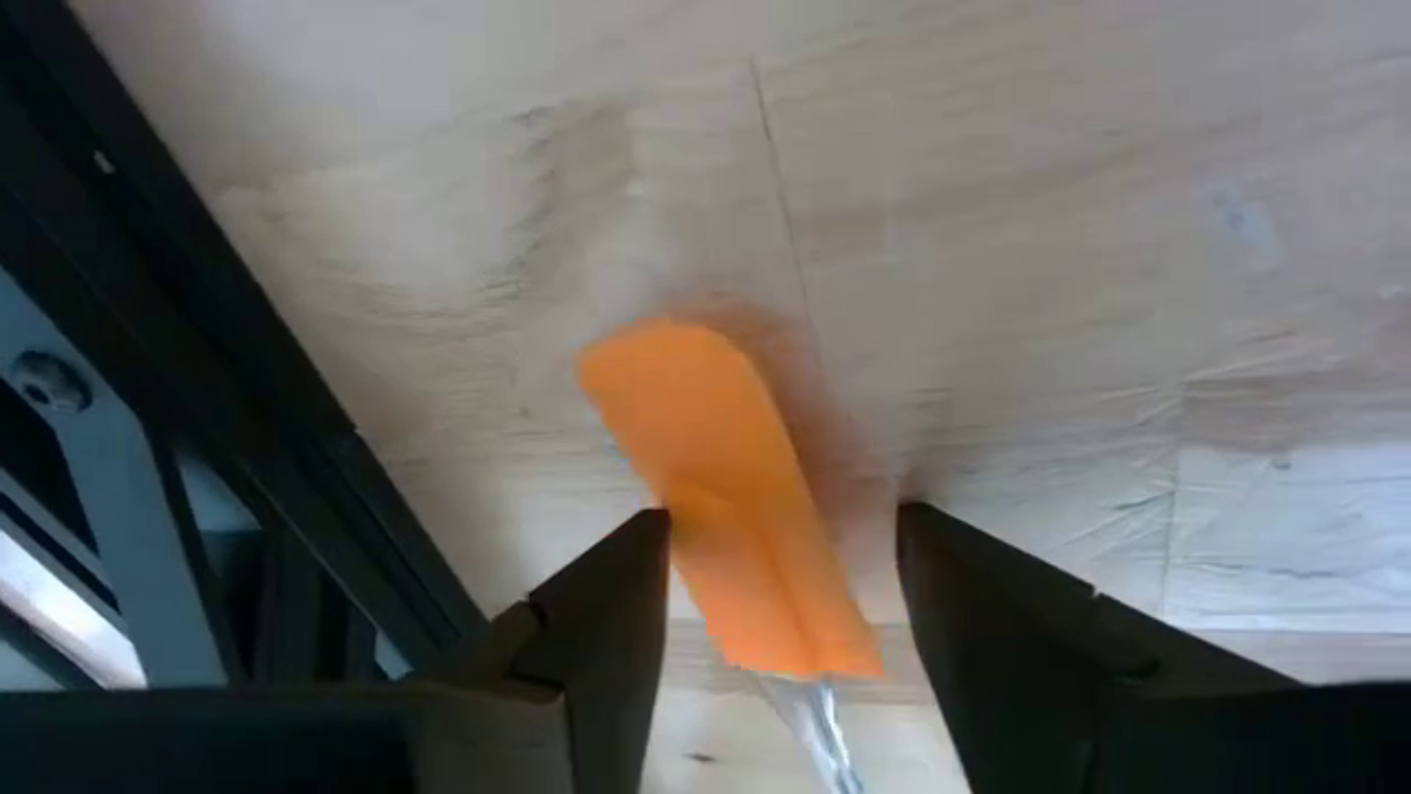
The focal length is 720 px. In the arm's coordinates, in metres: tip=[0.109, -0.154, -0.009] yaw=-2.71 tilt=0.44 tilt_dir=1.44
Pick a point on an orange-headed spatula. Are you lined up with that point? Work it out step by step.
Orange-headed spatula: pixel (717, 497)
Where the gripper would land: (776, 528)
Gap right in the image ≈ -0.010 m
Gap up in the image ≈ 0.006 m
Image right, in the arm's axes = (cos(yaw), sin(yaw)) = (cos(-2.71), sin(-2.71)) = (-0.908, -0.418)
Image up, in the arm's axes = (-sin(yaw), cos(yaw)) = (0.418, -0.908)
Move = gap right * image right + gap up * image up = -0.010 * (-0.908, -0.418) + 0.006 * (0.418, -0.908) = (0.012, -0.001) m
Goal = tip + move = (0.109, -0.154) + (0.012, -0.001) = (0.121, -0.155) m
Length of the move = sqrt(0.012^2 + (-0.001)^2) = 0.012 m
Lined up (within 0.02 m)? 0.012 < 0.02, so yes
